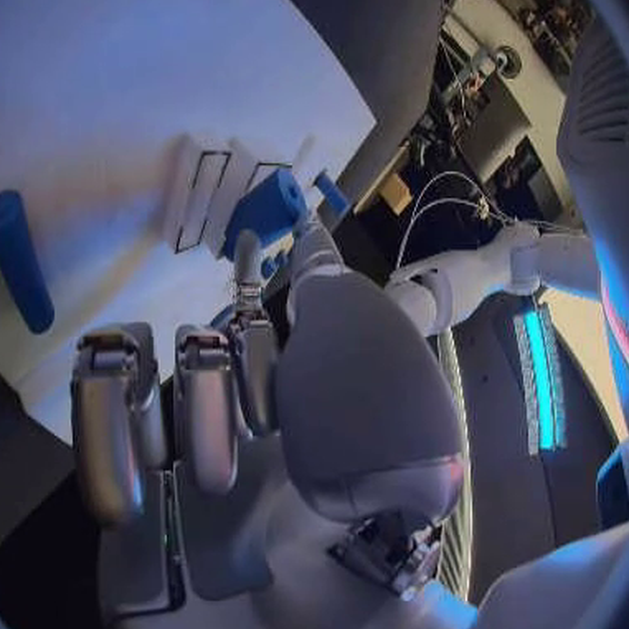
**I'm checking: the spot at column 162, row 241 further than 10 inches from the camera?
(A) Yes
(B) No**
(B)

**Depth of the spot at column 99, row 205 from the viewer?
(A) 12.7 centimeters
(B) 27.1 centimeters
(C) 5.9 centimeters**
(C)

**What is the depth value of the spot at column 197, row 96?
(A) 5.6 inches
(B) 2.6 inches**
(B)

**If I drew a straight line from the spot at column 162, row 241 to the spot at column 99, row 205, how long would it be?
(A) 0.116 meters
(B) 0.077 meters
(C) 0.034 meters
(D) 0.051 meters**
(D)

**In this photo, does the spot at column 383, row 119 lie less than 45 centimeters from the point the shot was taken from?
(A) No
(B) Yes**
(B)

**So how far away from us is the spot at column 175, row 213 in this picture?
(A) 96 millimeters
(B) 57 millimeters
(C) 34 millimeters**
(A)

